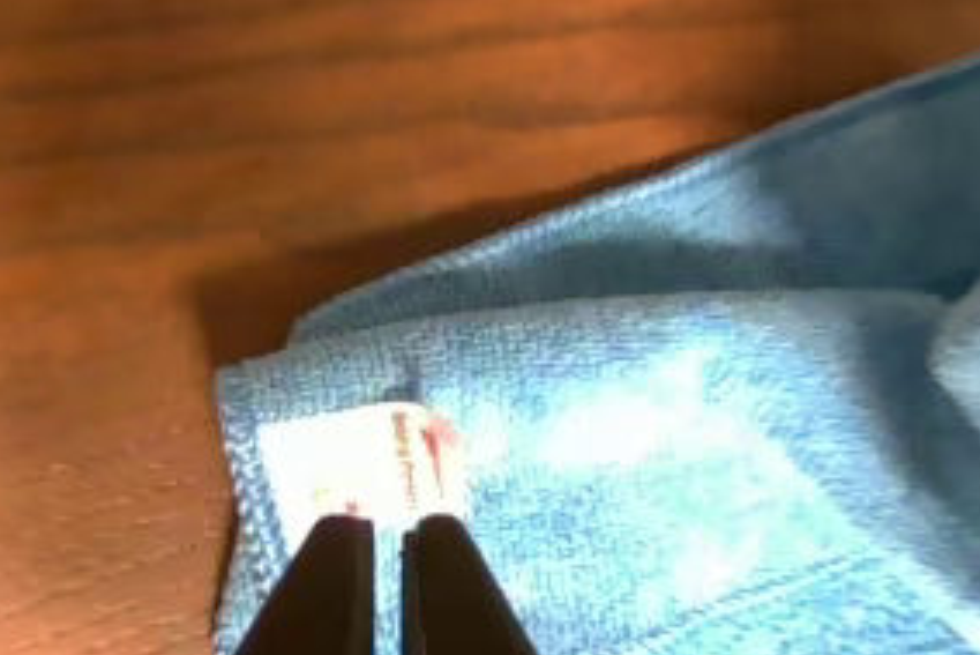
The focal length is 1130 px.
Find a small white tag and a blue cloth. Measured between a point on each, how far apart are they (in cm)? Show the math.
Small white tag: at (365, 462), depth ≈ 17.9 cm
Blue cloth: at (874, 400), depth ≈ 19.5 cm
Difference in the image plane ≈ 8.9 cm
Depth difference = 19.5 − 17.9 = 1.6 cm
Straight-line distance = √(difference in the image plane² + depth difference²) = √(8.9² + 1.6²) = 9.0 cm
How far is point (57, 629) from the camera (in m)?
0.180
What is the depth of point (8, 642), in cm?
17.8
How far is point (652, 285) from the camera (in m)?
0.211
